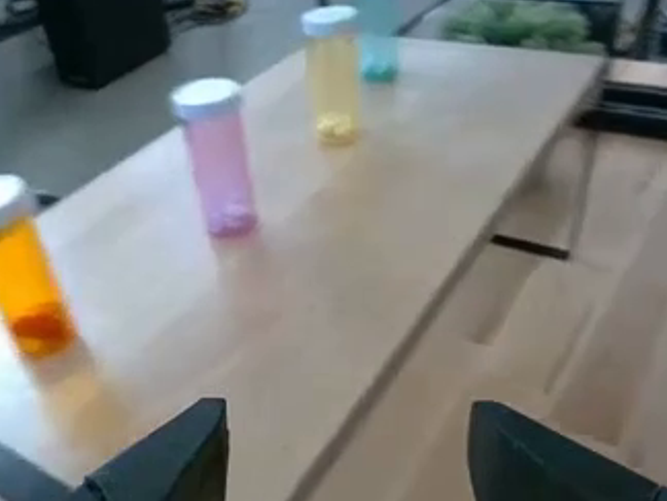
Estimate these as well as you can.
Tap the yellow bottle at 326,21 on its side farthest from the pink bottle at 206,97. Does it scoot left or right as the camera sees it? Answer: left
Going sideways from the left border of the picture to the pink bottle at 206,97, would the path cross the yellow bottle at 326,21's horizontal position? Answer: no
